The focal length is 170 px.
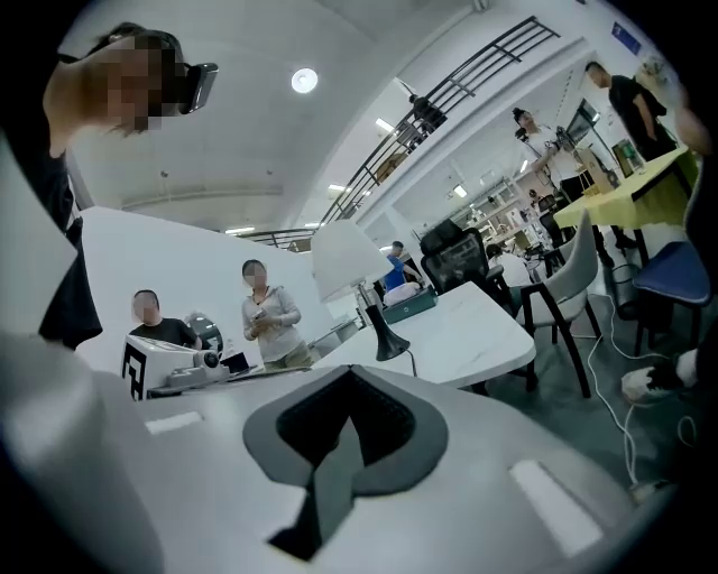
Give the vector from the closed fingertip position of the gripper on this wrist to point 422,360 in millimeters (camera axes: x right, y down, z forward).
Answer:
(134, 93, 186)

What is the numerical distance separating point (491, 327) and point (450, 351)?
0.285ft

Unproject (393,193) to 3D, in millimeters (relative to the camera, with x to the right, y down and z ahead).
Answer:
(760, -1811, 3142)

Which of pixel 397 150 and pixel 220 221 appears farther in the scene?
pixel 220 221

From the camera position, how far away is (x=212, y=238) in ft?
6.285

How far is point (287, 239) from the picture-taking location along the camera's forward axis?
4752 millimetres

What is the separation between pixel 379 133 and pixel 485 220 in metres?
3.935

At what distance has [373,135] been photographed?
3927mm

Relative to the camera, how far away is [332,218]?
4794mm

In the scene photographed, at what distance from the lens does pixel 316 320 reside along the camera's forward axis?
2.429m

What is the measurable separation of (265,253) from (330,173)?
3.917 m

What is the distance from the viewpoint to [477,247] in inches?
39.34

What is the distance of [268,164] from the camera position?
12.889 ft

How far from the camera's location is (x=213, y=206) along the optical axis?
4.236m

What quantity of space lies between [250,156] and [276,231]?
2239 mm

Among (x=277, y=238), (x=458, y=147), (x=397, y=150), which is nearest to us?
(x=458, y=147)

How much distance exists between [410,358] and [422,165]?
3368 mm

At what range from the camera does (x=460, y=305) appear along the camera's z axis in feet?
1.589

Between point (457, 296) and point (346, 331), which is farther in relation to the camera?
point (346, 331)

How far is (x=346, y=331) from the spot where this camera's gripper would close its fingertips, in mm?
2100

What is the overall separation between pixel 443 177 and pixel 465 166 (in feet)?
1.777

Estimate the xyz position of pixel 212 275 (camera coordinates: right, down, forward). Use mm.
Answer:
(-1781, -102, 1757)

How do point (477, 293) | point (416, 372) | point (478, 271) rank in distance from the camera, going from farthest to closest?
point (478, 271) → point (477, 293) → point (416, 372)

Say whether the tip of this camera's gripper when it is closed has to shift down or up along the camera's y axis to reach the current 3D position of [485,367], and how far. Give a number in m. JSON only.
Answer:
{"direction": "down", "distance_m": 0.054}

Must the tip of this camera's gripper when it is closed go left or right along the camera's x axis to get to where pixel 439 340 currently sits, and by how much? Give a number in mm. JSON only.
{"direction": "right", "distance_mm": 189}

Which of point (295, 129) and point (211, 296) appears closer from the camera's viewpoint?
point (211, 296)

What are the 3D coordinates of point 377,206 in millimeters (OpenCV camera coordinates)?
(479, -1659, 3479)
